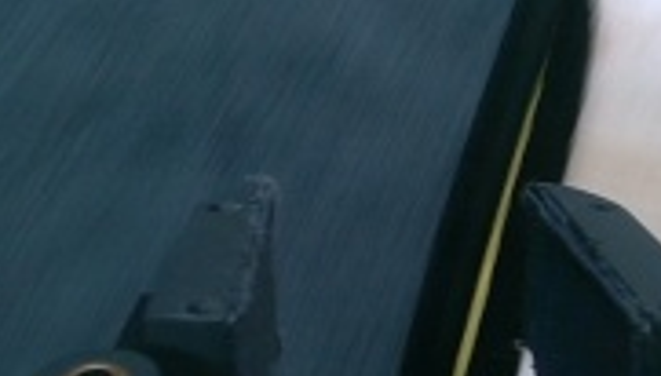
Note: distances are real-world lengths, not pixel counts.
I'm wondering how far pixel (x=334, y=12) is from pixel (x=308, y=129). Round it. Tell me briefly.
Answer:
Best guess: 3 cm.
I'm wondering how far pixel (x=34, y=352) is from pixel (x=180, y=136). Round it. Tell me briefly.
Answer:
Best guess: 5 cm.
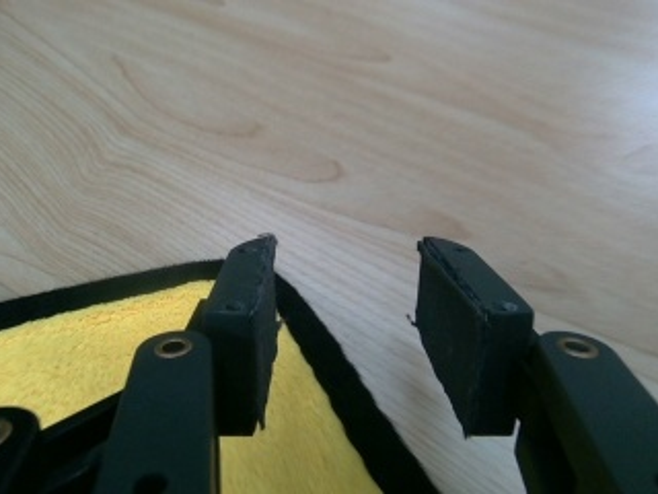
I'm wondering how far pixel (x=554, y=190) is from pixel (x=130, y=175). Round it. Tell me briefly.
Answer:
Best guess: 16 cm.
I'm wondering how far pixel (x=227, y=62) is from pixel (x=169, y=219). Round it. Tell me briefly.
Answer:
Best guess: 9 cm.
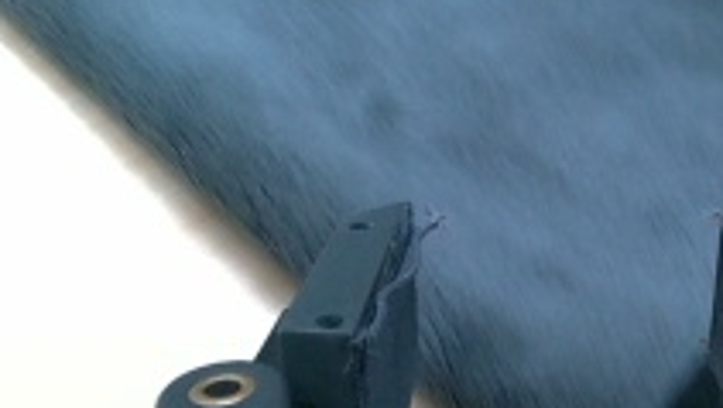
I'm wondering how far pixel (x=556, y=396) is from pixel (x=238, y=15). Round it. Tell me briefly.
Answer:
Best guess: 12 cm.
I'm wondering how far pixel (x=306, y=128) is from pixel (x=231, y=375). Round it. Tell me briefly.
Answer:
Best guess: 10 cm.
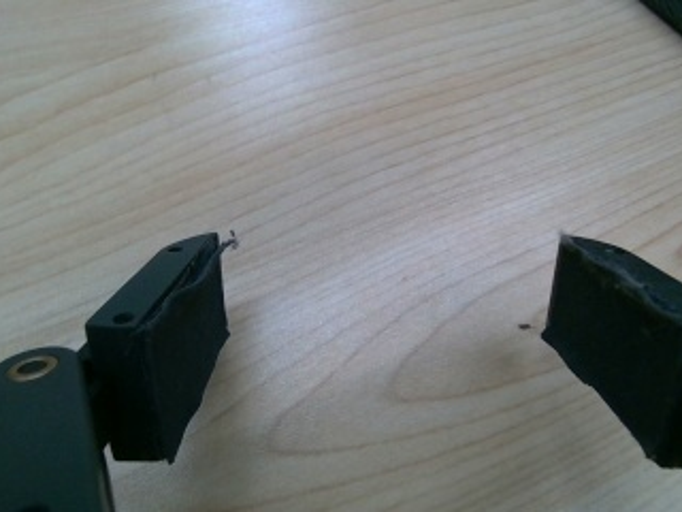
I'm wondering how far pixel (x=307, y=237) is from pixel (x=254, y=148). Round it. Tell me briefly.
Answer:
Best guess: 3 cm.
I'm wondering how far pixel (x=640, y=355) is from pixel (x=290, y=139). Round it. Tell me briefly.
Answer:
Best guess: 10 cm.
